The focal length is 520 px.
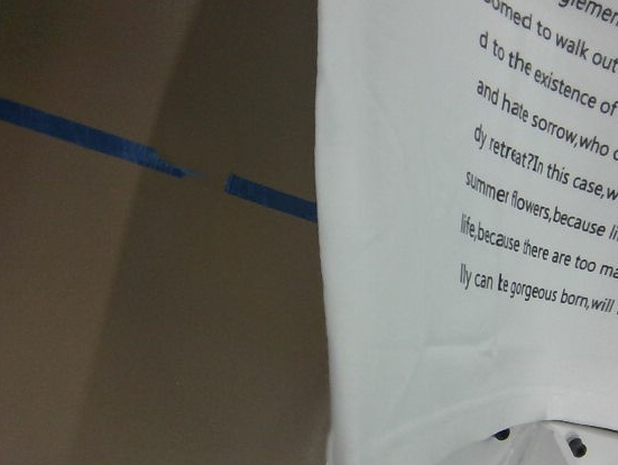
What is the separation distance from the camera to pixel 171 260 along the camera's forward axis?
26.8 cm

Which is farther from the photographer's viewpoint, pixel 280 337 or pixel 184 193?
pixel 280 337

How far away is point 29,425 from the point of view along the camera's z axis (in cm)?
27.0

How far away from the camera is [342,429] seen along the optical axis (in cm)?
17.1

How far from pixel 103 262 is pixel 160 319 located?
42mm

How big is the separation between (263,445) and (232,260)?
113 millimetres

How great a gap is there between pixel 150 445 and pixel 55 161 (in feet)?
0.526

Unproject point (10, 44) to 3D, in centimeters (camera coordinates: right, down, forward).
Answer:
(-13.4, -8.4, 23.5)

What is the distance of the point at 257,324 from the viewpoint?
28.5cm

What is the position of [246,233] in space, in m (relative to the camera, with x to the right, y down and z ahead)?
(-0.033, 0.000, 0.273)

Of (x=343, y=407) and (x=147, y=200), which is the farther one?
(x=147, y=200)

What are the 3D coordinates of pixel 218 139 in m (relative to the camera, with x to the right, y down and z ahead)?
(-0.045, -0.046, 0.261)

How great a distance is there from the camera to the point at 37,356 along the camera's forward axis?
10.41 inches

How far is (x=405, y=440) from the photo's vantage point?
213 mm

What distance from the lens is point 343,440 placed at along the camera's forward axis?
6.67 inches

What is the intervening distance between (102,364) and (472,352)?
189 mm

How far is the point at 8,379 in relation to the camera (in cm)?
26.4

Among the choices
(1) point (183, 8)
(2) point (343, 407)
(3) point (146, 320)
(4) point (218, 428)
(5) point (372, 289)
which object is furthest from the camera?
(4) point (218, 428)

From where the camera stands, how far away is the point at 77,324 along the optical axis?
10.44 inches

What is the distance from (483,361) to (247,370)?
0.414 feet

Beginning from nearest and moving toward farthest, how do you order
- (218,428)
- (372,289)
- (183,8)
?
(372,289)
(183,8)
(218,428)

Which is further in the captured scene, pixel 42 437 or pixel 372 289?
pixel 42 437

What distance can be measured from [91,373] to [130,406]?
0.028 metres
